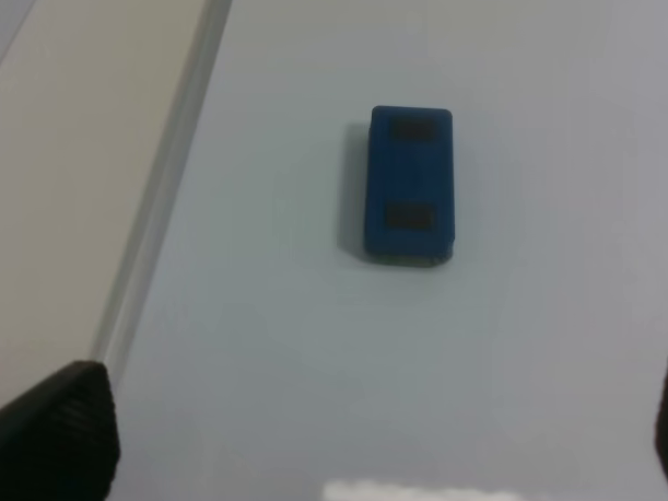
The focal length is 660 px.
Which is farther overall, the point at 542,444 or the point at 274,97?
the point at 274,97

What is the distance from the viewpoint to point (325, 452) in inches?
13.81

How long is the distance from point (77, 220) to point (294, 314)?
6.43 inches

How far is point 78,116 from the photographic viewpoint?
504 millimetres

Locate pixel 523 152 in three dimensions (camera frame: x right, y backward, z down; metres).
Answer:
(0.134, -0.473, -0.069)

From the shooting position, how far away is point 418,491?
33.8 centimetres

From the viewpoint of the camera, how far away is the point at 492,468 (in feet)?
1.14

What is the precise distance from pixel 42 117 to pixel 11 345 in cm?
19.6

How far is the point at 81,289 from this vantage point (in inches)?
16.28

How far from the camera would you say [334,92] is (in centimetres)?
50.9

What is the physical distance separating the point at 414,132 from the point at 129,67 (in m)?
0.24

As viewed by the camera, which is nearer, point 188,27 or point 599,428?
point 599,428

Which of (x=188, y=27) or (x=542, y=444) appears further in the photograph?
(x=188, y=27)

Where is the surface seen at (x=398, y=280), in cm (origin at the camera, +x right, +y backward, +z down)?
(4.1, -41.8, 1.9)

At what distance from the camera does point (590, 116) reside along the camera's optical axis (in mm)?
489

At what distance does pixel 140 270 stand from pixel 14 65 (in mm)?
240

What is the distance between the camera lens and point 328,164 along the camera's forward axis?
47.3cm

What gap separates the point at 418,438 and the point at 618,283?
0.16 meters

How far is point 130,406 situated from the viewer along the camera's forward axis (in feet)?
1.20

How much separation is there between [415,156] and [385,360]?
13.6 centimetres

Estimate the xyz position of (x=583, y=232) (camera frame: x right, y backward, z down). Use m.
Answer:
(0.162, -0.436, -0.012)
